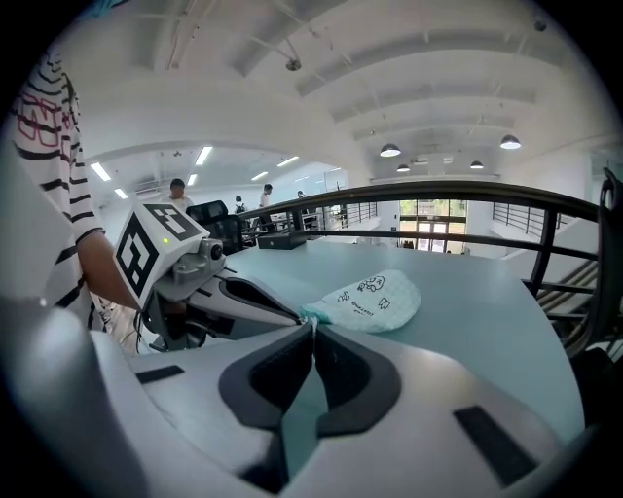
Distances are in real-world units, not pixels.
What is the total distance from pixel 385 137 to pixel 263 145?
4.136m

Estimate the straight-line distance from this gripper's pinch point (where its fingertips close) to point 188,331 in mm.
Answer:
125

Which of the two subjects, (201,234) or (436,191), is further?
(436,191)

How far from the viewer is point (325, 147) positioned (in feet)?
12.977

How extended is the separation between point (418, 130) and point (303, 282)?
5.963m

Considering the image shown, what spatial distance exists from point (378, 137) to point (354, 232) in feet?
17.863

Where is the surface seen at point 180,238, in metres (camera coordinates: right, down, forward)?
(-0.127, -0.013, 0.112)

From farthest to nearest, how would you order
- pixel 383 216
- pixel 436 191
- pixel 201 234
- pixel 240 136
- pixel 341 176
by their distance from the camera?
pixel 383 216 > pixel 341 176 > pixel 240 136 > pixel 436 191 > pixel 201 234

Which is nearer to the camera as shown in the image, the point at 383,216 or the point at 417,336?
the point at 417,336

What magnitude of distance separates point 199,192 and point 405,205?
28.365 feet

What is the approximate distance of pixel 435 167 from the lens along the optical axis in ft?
13.851

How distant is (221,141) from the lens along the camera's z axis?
219.7 centimetres

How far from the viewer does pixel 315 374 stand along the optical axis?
15.8 cm

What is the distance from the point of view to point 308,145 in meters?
3.576

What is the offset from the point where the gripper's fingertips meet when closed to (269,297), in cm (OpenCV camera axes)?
(-4.2, -0.3, 4.8)

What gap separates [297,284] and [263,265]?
24.9cm

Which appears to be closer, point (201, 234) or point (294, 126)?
point (201, 234)

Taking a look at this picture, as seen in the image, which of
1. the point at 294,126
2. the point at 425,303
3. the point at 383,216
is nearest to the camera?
the point at 425,303

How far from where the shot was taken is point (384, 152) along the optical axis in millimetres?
3152

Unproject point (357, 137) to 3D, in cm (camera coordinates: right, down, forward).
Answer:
(154.7, -403.5, 430.1)

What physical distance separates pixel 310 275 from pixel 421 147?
646.4 centimetres

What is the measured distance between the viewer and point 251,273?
19.82 inches

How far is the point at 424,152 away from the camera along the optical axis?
4.022 meters

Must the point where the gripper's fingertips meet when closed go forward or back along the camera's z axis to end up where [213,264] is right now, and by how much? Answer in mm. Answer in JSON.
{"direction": "forward", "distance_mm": 34}

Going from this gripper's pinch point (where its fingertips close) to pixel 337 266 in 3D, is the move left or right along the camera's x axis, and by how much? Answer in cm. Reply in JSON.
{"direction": "right", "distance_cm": 8.4}

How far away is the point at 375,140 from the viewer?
4292mm

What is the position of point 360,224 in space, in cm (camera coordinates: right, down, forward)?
(181.3, -107.2, 548.6)
